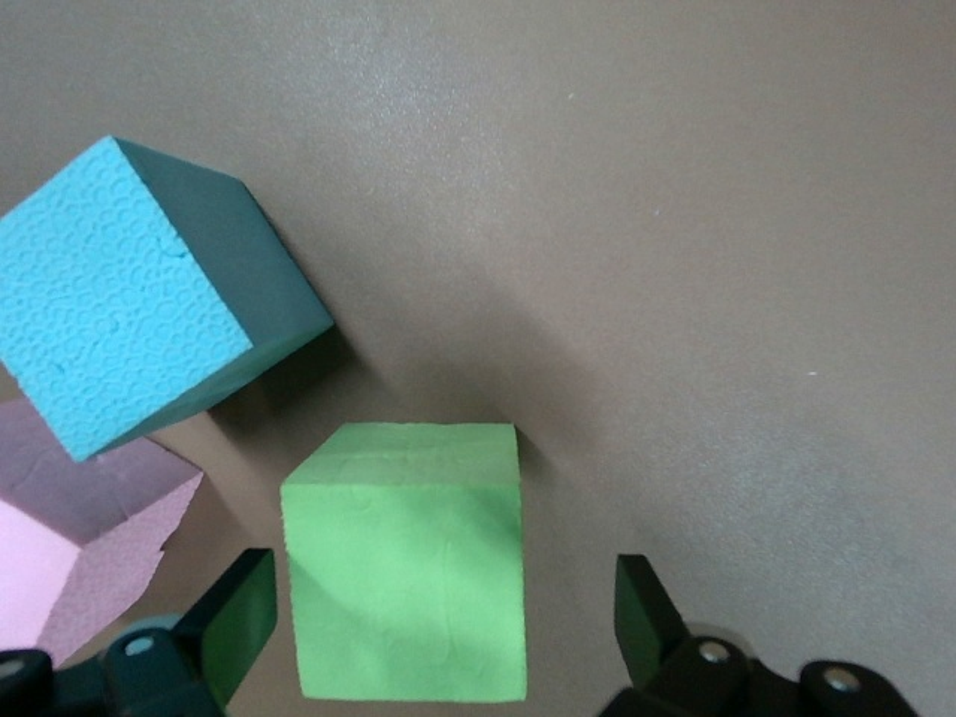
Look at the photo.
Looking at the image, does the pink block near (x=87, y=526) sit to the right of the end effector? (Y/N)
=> N
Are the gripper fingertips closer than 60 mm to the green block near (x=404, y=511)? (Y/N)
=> Y
